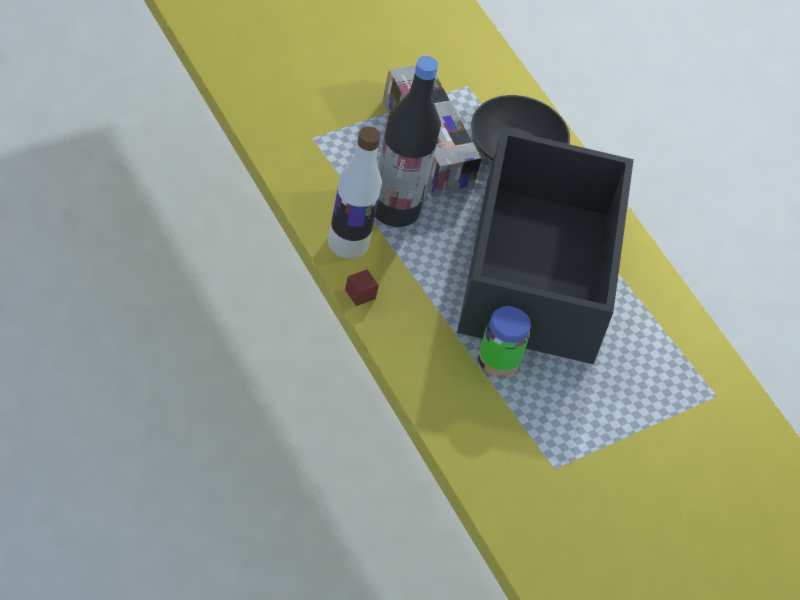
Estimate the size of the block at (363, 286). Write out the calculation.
Actual size ≈ 4.4 cm
Endpoints: (347, 293), (376, 282)
Size in pixels = √((376 - 347)² + (293 - 282)²) = 31 px
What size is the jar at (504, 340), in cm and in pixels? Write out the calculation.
Actual size ≈ 10.3 cm
Endpoints: (494, 375), (515, 307)
Size in pixels = √((515 - 494)² + (375 - 307)²) = 71 px
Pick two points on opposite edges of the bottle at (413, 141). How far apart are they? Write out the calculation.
Actual size ≈ 7.5 cm
Endpoints: (384, 135), (435, 146)
Size in pixels = √((435 - 384)² + (146 - 135)²) = 52 px
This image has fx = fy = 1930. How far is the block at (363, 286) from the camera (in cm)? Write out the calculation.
Depth = focal length · actual size / size in pixels = 1930 · 4.4 / 31 = 273.9 cm
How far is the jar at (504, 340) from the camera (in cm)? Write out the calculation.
Depth = focal length · actual size / size in pixels = 1930 · 10.3 / 71 = 280.0 cm
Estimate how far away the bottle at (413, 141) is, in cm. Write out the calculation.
Depth = focal length · actual size / size in pixels = 1930 · 7.5 / 52 = 278.4 cm
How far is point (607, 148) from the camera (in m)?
3.887
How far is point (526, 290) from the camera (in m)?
2.661
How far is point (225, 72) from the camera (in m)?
3.006
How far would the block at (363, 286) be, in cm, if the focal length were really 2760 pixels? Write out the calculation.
Depth = focal length · actual size / size in pixels = 2760 · 4.4 / 31 = 391.7 cm
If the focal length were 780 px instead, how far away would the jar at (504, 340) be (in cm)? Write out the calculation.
Depth = focal length · actual size / size in pixels = 780 · 10.3 / 71 = 113.2 cm
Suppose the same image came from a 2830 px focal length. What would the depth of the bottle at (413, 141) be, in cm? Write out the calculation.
Depth = focal length · actual size / size in pixels = 2830 · 7.5 / 52 = 408.2 cm
